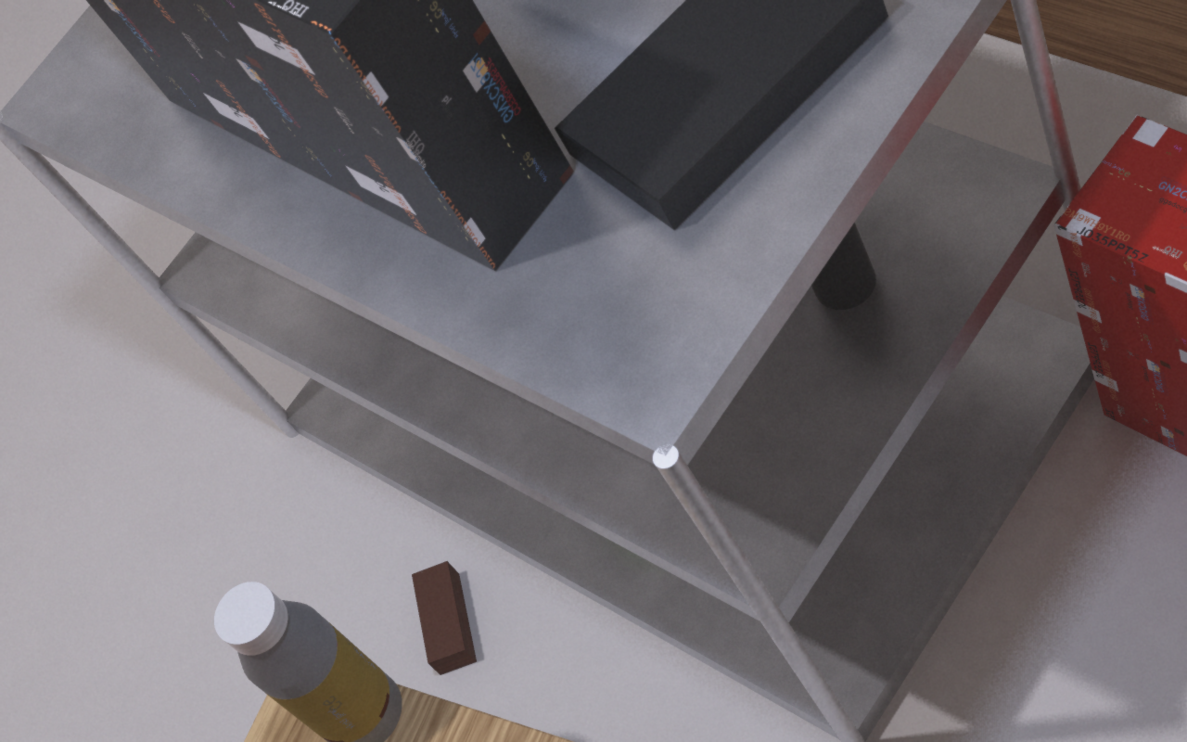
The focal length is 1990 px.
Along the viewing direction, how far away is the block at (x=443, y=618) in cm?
111.8 cm
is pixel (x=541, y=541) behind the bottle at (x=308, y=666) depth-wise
Yep
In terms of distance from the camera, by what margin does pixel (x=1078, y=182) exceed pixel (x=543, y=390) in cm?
15.9 cm
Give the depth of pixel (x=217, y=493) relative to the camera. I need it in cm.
124.1 cm
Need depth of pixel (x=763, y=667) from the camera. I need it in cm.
103.8 cm
